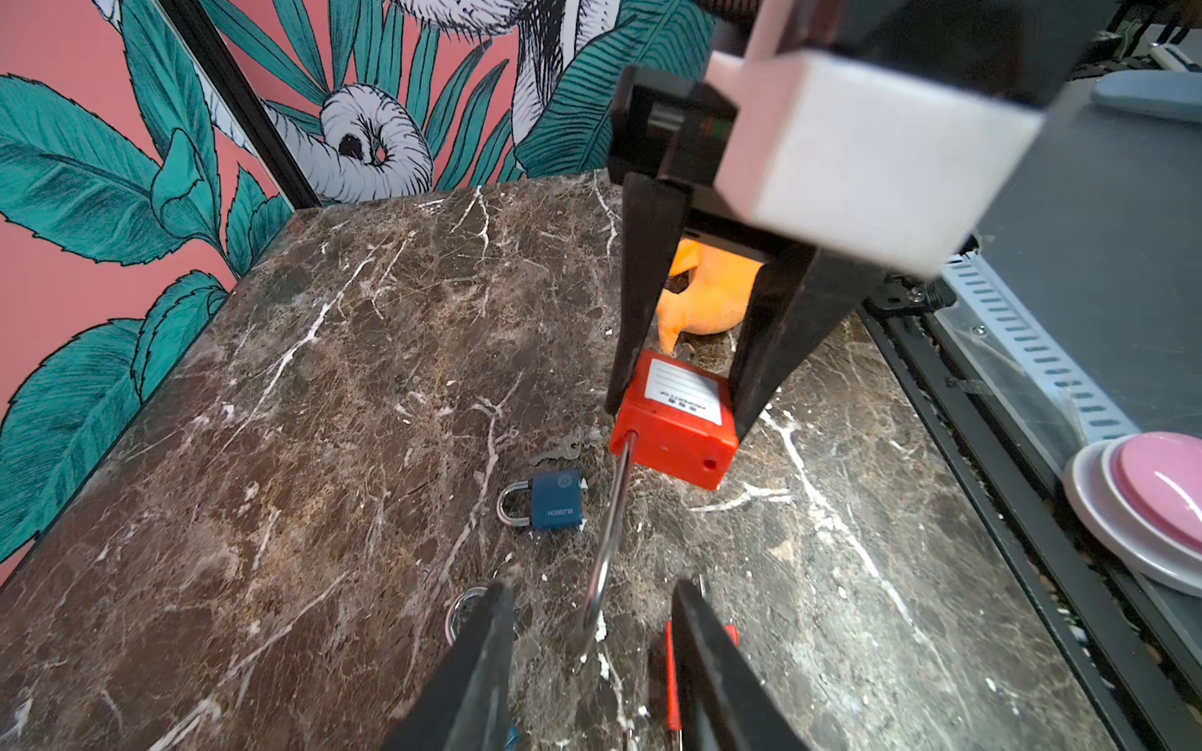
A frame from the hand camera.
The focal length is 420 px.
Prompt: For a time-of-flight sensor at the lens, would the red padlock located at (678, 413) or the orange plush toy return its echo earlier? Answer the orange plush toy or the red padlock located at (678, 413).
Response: the red padlock

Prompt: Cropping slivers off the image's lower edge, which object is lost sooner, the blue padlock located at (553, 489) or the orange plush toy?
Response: the blue padlock

